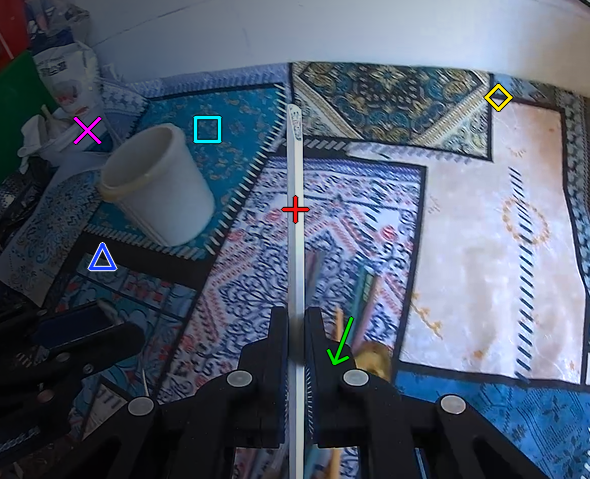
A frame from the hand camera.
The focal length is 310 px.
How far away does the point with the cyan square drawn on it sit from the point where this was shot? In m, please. About 0.417 metres.
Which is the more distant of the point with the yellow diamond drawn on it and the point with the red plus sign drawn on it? The point with the yellow diamond drawn on it.
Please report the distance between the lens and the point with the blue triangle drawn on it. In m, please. About 0.325 metres.
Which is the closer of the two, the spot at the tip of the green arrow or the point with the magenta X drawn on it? The spot at the tip of the green arrow.
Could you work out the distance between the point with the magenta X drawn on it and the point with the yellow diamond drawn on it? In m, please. About 0.540 metres.
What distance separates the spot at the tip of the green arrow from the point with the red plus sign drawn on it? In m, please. About 0.062 metres.
